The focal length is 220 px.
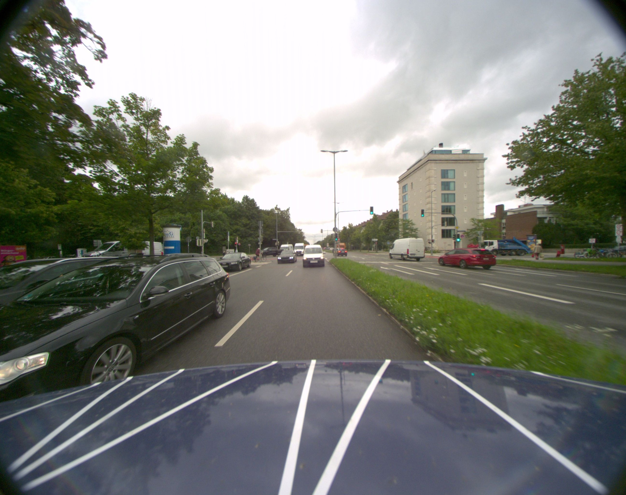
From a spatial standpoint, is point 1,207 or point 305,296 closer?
point 305,296

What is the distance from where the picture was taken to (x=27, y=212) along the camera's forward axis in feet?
35.5

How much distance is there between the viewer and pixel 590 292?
7.65 m

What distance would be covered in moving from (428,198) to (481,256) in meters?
43.8

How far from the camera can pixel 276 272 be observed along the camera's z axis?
15506mm

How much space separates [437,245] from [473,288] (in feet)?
162

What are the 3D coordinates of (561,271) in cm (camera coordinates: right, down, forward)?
(1564, 133, 1390)

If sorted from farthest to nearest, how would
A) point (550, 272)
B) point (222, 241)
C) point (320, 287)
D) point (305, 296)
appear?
point (222, 241)
point (550, 272)
point (320, 287)
point (305, 296)

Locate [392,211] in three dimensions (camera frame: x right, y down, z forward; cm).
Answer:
(2824, -1395, 7954)

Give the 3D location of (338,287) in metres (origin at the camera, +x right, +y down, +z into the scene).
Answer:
(0.99, 1.53, 8.89)

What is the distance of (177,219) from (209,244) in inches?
326

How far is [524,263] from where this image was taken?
1843 centimetres

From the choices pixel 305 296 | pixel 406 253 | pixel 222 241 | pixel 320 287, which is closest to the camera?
pixel 305 296

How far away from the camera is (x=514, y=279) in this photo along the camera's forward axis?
427 inches

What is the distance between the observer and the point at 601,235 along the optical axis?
50.5 m

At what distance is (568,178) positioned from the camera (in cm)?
1237

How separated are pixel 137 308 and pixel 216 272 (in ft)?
8.13

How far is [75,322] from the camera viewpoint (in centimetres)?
248

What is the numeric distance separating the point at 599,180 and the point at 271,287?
1671 centimetres

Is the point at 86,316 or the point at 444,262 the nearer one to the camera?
the point at 86,316

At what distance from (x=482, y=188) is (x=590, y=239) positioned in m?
21.1

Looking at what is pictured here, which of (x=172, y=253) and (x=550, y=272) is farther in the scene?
(x=172, y=253)

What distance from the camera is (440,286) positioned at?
8.75m
